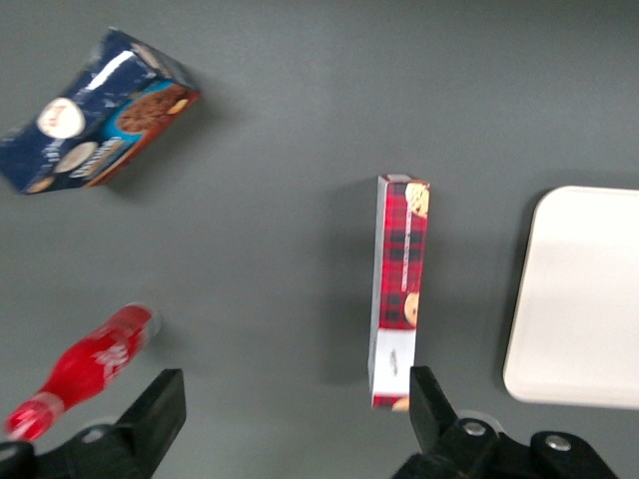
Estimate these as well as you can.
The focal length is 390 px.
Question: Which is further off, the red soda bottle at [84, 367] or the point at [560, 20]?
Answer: The point at [560, 20]

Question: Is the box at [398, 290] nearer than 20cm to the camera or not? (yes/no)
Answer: No

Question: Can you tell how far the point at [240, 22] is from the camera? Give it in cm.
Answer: 39cm

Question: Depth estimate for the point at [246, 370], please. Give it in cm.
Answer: 49cm

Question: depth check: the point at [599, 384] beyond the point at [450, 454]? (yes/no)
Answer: Yes

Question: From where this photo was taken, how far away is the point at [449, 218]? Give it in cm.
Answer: 45cm

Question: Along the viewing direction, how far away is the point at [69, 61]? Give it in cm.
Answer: 39cm

